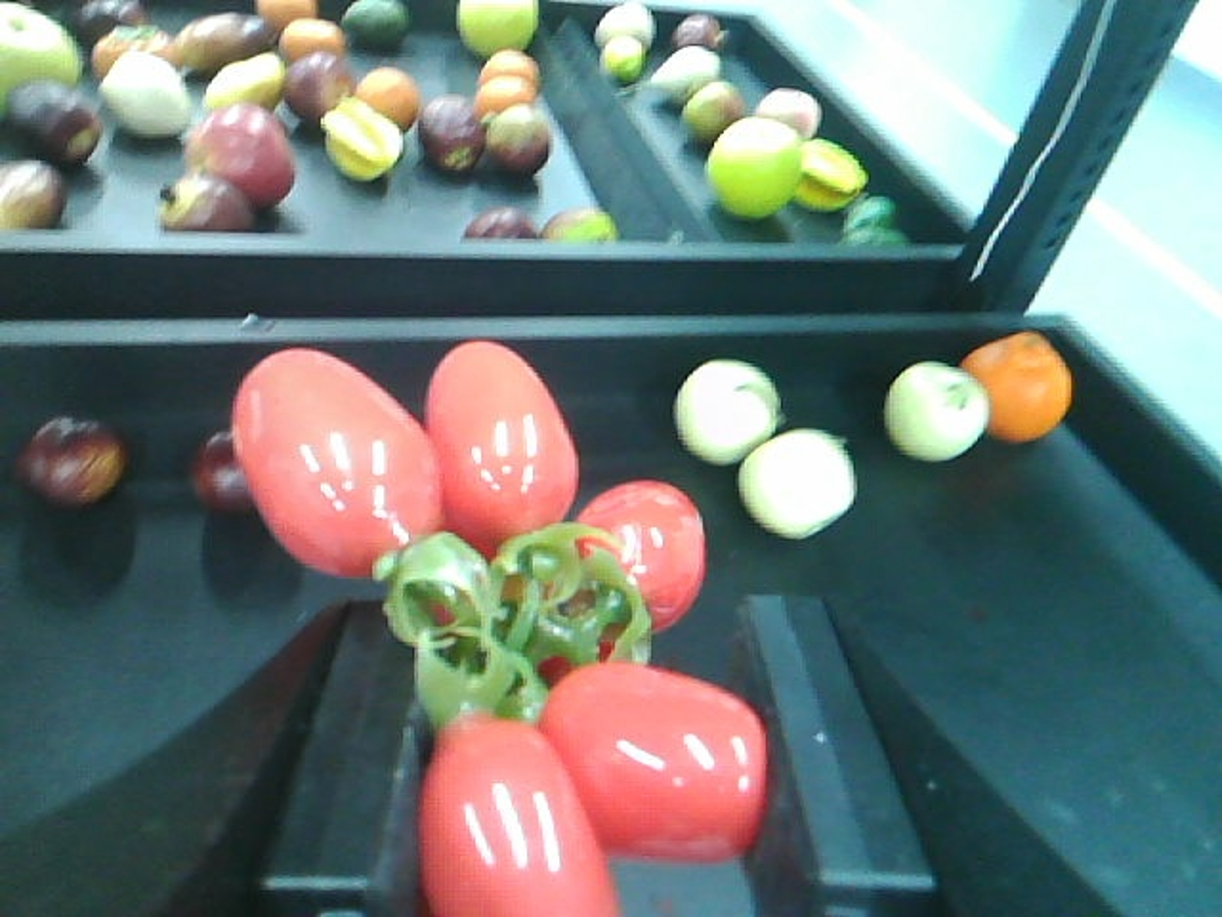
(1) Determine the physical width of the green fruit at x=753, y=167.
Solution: About 10.7 cm, judging by the image.
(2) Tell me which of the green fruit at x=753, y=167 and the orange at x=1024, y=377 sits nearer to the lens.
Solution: The orange is closer.
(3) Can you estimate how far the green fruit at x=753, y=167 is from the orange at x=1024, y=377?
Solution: I'd say 39.3 cm.
